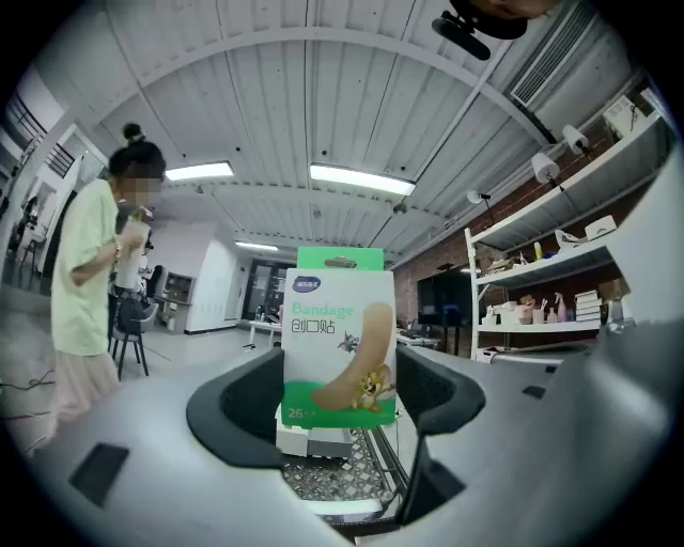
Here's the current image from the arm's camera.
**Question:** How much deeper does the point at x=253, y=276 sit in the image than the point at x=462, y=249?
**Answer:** ~2.52 meters

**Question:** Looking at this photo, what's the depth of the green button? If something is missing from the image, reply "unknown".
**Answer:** unknown

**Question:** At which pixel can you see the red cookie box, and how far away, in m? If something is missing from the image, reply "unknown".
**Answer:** unknown

